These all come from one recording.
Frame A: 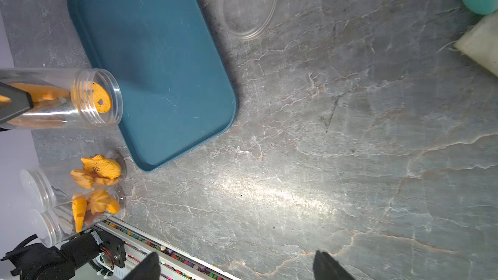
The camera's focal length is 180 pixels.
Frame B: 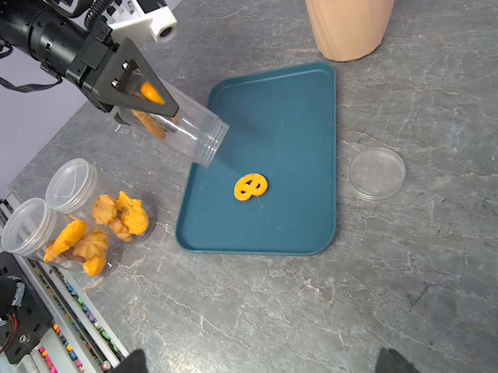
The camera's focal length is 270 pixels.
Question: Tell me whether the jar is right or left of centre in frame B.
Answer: left

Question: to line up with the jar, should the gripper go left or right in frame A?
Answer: left

